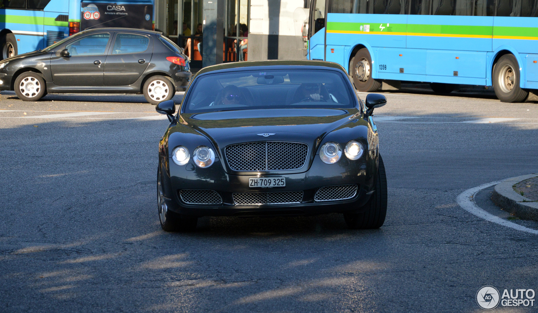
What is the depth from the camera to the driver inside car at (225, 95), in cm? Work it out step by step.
Opposite edges: (216, 95), (241, 95)
Real size parallel to the image plane ≈ 23.3 cm
Size in pixels = 241 - 216 = 25 px
Focal length ≈ 1500 px
Depth = focal length · real size / size in pixels = 1500 · 23.3 / 25 = 1398.0 cm
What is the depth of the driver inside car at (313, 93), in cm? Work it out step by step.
Opposite edges: (292, 100), (330, 98)
Real size parallel to the image plane ≈ 34.9 cm
Size in pixels = √((330 - 292)² + (100 - 98)²) = 38 px
Depth = focal length · real size / size in pixels = 1500 · 34.9 / 38 = 1377.6 cm
